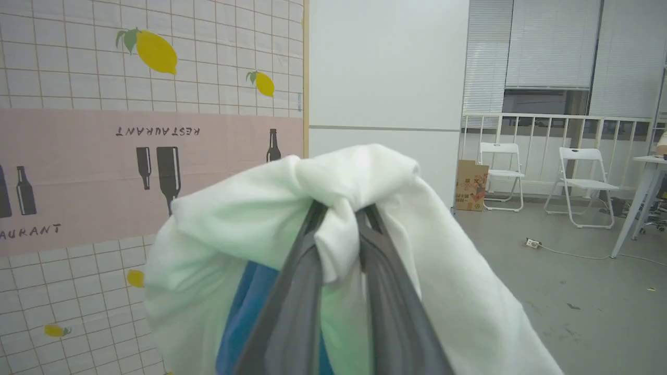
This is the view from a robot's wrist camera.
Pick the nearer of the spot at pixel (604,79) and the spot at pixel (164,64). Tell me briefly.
the spot at pixel (164,64)
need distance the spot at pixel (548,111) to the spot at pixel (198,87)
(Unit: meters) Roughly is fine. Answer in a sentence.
That's roughly 3.65 meters.
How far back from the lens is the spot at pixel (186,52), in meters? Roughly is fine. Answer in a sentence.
Its depth is about 0.44 meters.
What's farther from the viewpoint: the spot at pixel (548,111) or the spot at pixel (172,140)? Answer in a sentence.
The spot at pixel (548,111) is the farther one.
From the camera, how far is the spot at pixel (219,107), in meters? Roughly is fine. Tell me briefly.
Estimated at 0.48 meters.
